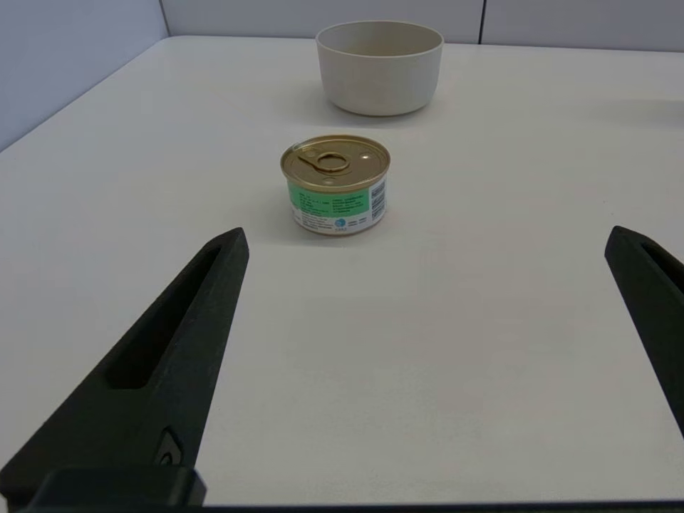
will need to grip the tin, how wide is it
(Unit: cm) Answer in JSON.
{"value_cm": 6.0}
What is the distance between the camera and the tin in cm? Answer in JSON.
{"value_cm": 27.2}
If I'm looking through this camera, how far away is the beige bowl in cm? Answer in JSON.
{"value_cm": 37.2}
